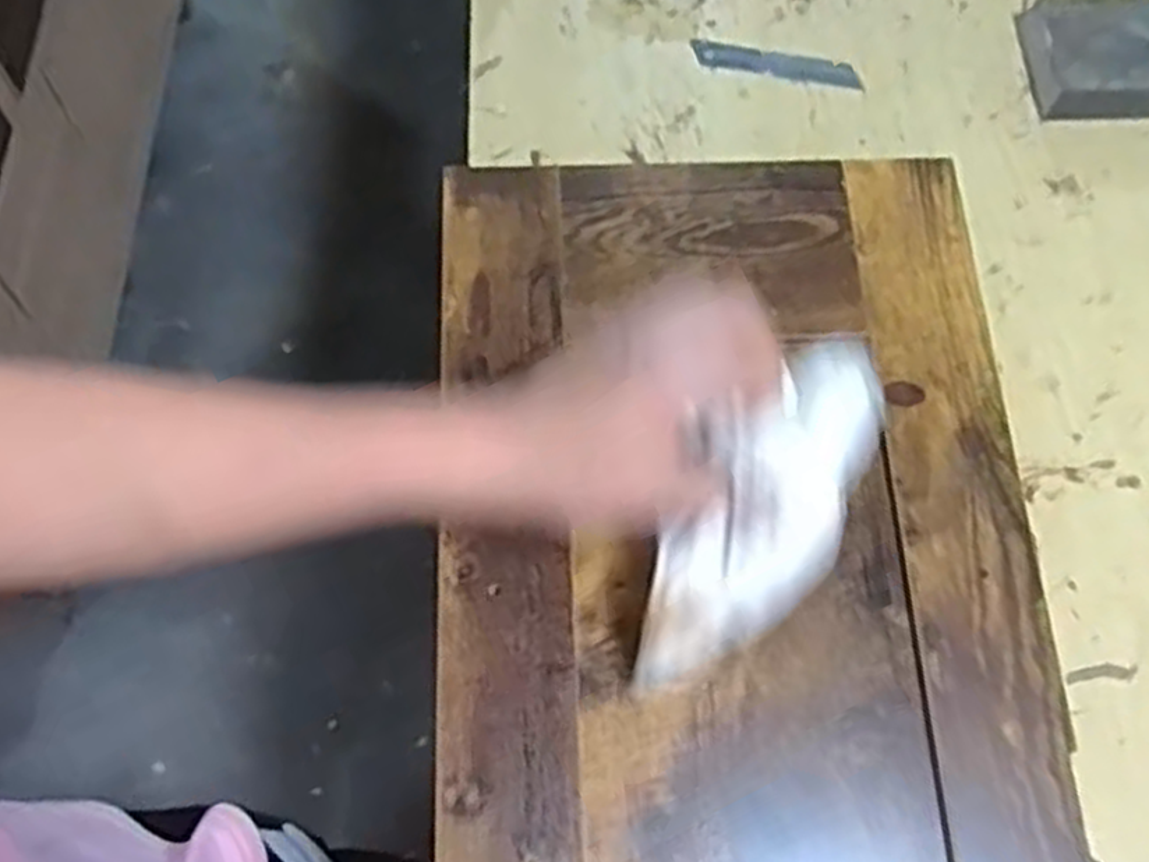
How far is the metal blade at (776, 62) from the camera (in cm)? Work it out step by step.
Opposite edges: (692, 52), (860, 79)
Actual span: about 10.0 cm
Apparent span = sqrt((860 - 692)^2 + (79 - 52)^2) = 170 px
Focal length: about 1060 px
Distance from the camera = focal length * actual span / apparent span = 1060 * 10.0 / 170 = 62.4 cm
